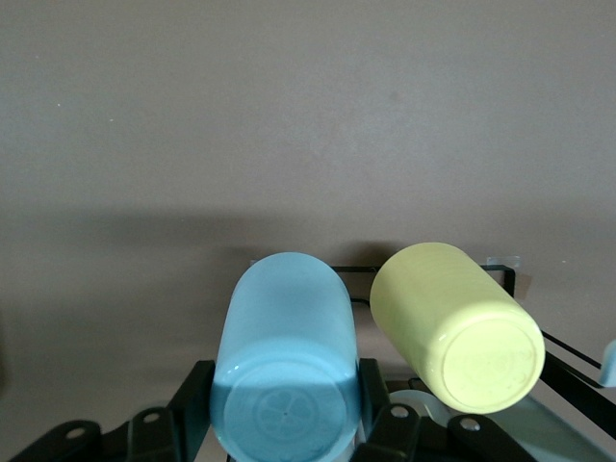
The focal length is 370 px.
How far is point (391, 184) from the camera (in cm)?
31.8
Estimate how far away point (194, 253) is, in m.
0.31
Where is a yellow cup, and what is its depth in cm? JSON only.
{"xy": [474, 346], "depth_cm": 16.7}
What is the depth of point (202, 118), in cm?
29.6
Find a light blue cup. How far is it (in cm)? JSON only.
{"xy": [285, 404], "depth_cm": 12.9}
